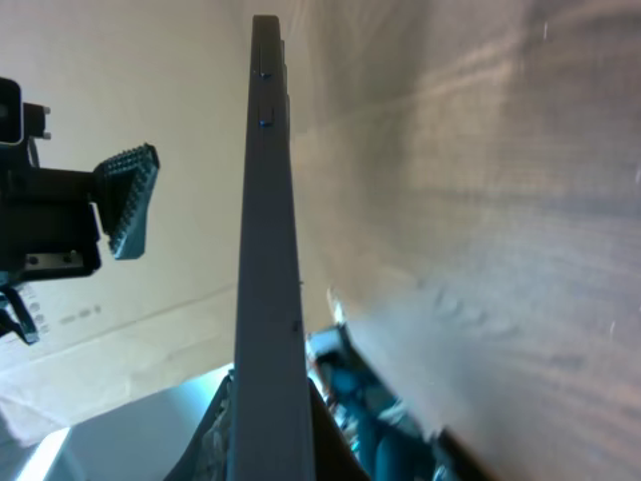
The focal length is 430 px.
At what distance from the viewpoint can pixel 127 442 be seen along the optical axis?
3.09 metres

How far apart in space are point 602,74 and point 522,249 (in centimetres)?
10.3

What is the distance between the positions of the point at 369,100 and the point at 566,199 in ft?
0.62

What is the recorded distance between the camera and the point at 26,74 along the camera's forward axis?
29.81 inches

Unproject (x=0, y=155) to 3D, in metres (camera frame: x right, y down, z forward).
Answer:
(-0.194, -0.052, 0.245)

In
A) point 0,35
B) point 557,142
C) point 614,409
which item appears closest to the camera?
point 557,142

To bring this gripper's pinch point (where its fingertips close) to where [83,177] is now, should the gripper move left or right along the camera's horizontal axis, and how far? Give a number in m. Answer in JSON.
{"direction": "left", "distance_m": 0.148}

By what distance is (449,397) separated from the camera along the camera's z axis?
1.462ft

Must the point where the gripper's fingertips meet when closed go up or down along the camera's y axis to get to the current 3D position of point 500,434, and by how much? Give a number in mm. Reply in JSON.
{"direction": "down", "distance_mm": 123}

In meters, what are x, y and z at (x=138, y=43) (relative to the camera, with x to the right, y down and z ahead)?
(-0.347, -0.376, 0.793)

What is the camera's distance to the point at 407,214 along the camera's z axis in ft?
1.20

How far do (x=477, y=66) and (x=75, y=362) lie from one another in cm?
92.8

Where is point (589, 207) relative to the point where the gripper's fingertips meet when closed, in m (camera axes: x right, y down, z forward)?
(0.120, -0.048, 0.095)

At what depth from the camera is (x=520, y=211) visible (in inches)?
9.11

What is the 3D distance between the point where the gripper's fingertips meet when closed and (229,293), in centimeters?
83.7

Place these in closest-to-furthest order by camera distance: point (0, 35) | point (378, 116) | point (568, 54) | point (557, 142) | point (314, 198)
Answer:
point (568, 54), point (557, 142), point (378, 116), point (314, 198), point (0, 35)

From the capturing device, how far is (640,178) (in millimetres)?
164

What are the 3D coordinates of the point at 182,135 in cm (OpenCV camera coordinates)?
(-27.4, -20.7, 83.5)

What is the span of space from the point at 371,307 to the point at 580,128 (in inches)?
17.77

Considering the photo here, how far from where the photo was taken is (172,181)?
0.84 m

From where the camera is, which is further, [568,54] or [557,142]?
[557,142]

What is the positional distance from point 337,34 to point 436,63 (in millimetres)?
138

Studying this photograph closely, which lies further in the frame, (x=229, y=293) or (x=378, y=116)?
(x=229, y=293)

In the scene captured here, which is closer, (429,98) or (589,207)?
(589,207)

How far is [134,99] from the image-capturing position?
807 mm

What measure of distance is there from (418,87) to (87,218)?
0.752ft

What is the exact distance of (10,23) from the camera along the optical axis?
738 mm
